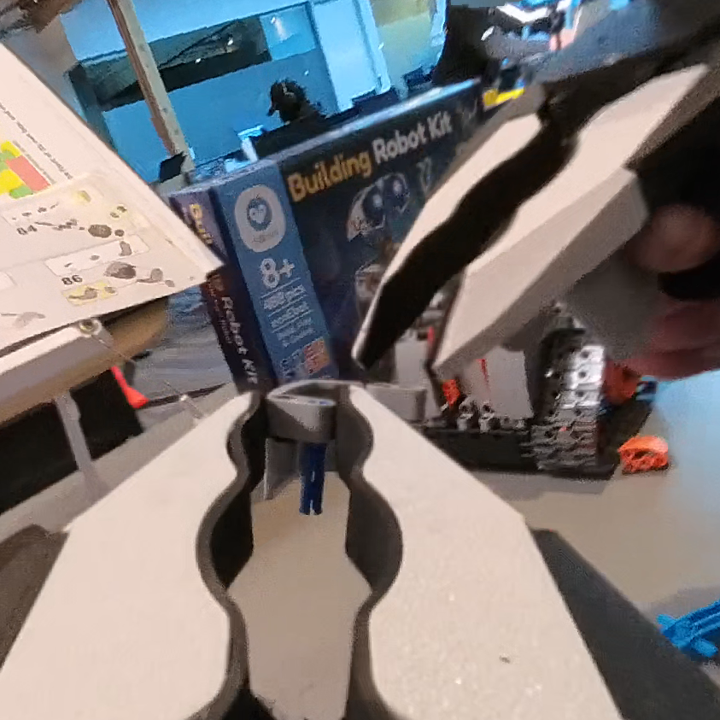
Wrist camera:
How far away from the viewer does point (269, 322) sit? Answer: 52.5 centimeters.
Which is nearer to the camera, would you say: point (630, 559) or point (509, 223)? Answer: Point (509, 223).
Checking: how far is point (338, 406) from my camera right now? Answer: 13.0 centimeters.
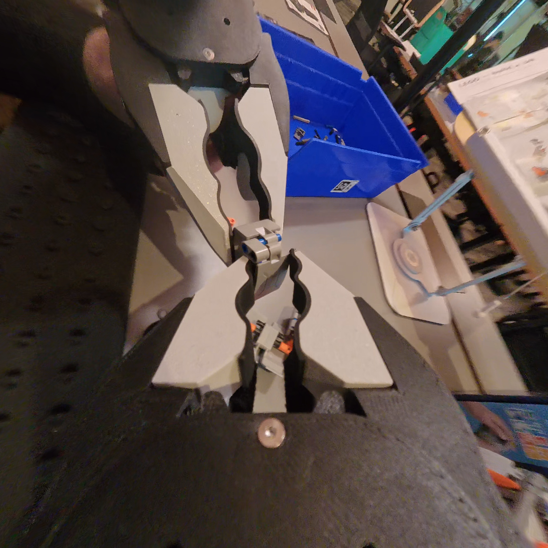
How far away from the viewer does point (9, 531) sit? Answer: 10.9 centimeters.
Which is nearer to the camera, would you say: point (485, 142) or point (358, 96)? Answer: Point (485, 142).
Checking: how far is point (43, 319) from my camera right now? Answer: 14.5 centimeters.
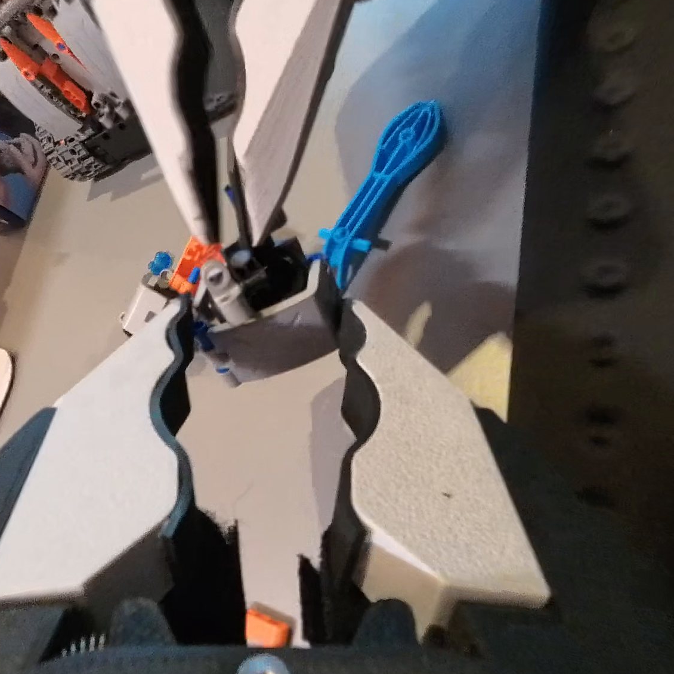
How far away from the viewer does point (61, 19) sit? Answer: 24.0 centimeters.
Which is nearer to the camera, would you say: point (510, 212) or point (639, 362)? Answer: Point (639, 362).
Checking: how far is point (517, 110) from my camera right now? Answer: 21.3 centimeters.
